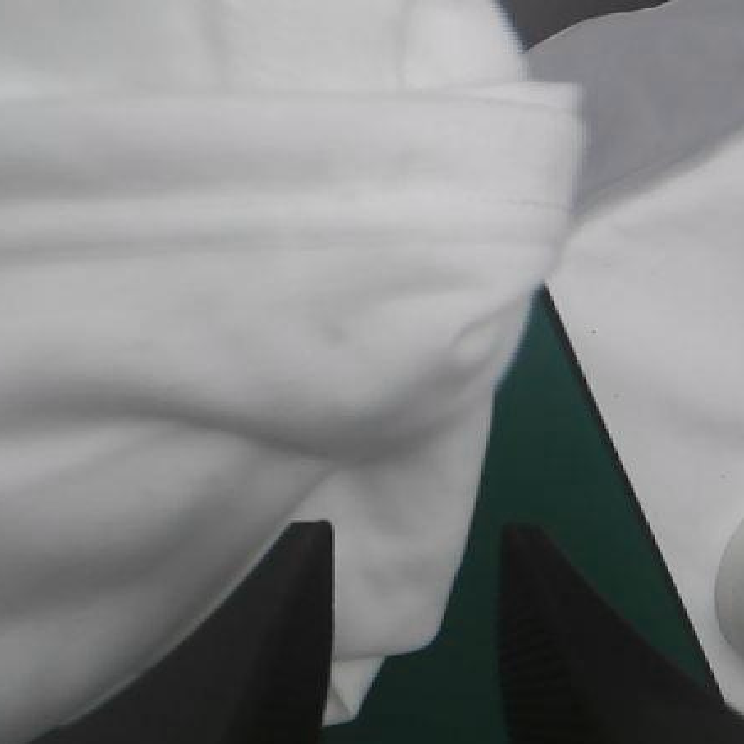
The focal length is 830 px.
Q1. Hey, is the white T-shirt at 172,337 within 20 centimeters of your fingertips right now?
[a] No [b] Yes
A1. b

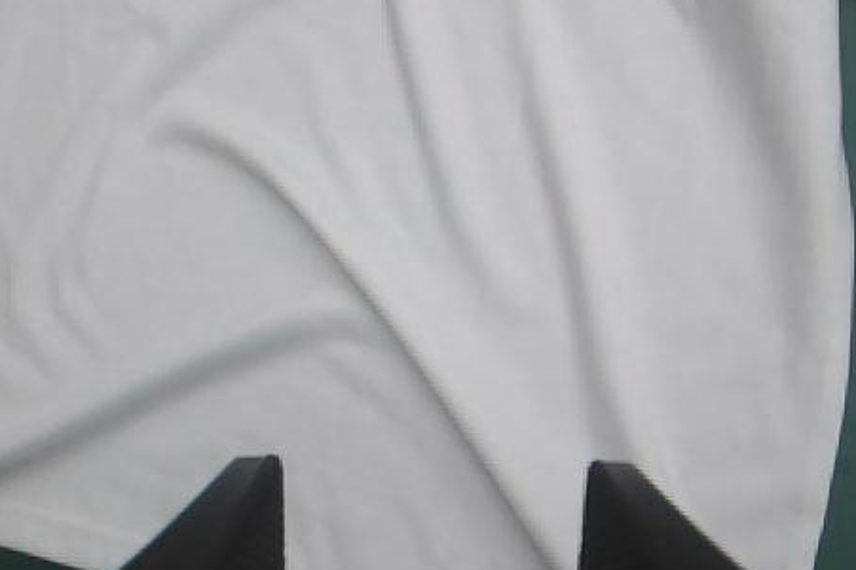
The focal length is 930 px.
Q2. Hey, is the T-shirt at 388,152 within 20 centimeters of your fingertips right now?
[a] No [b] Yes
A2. a

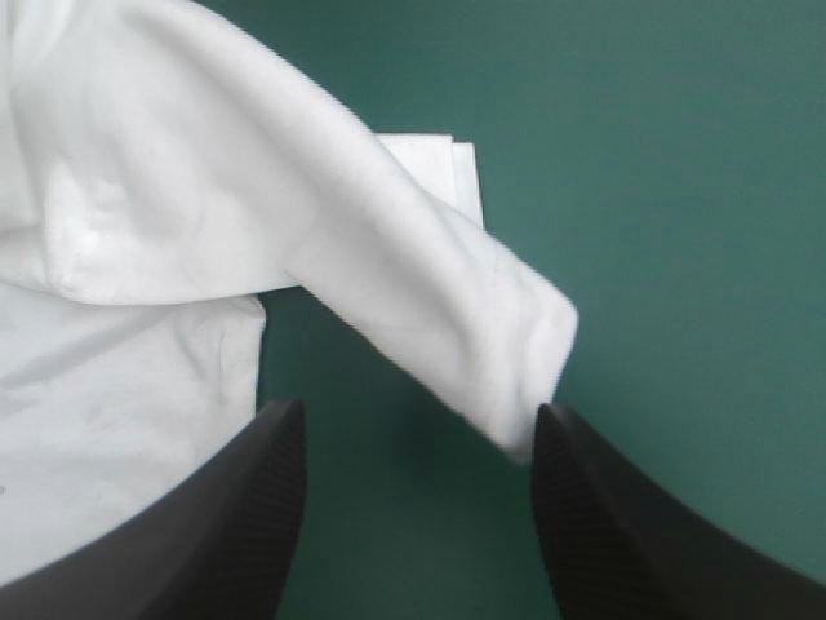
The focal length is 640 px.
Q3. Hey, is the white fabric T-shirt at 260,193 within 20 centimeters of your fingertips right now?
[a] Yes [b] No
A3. a

